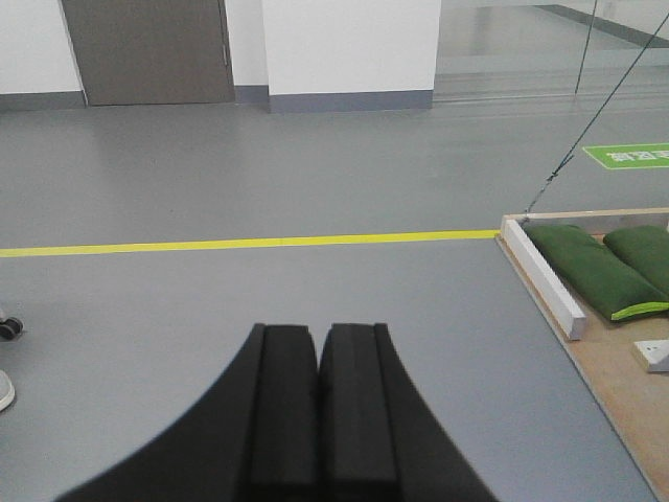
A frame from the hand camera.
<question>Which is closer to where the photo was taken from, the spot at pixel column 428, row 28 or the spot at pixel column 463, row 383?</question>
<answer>The spot at pixel column 463, row 383</answer>
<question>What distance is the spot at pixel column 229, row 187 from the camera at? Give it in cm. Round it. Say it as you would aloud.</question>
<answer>Two hundred twenty-three centimetres</answer>
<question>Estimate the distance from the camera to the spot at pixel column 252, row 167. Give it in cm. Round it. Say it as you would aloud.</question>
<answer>Two hundred forty centimetres</answer>
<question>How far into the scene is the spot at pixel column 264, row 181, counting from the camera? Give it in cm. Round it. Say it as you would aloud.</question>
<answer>Two hundred twenty-seven centimetres</answer>
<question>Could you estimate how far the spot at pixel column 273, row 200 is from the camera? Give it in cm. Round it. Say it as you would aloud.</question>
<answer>Two hundred twelve centimetres</answer>
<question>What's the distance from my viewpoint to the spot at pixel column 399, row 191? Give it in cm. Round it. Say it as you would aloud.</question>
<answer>Two hundred fifteen centimetres</answer>
